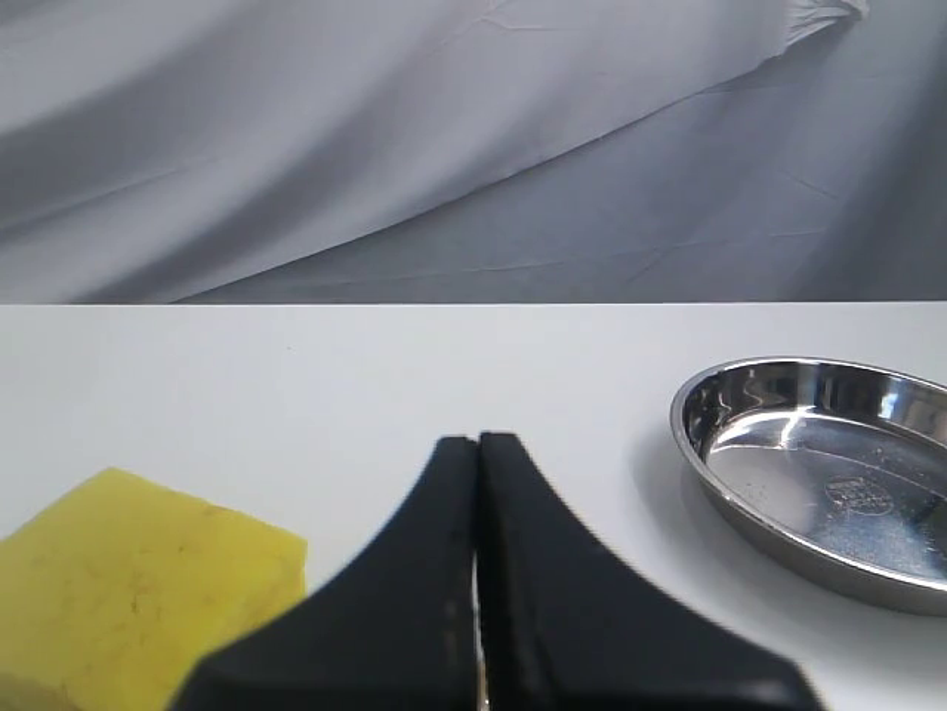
Q1. how far ahead of the gripper tips is the plate at (x=830, y=473) along its axis
A rough figure will do.
A1. Approximately 29 cm.

Q2. In the gripper's frame, what is the left/right and up/down move toward the yellow sponge at (x=125, y=594)? A rough figure will do.
A2. Correction is 13 cm to the left and 12 cm down.

Q3. Checking alignment with the plate at (x=830, y=473): does the arm go left or right?
A3. Hmm, right.

Q4. Approach-axis distance from fingertips to the yellow sponge at (x=125, y=594), please. A rough figure will do.
A4. Approximately 13 cm.

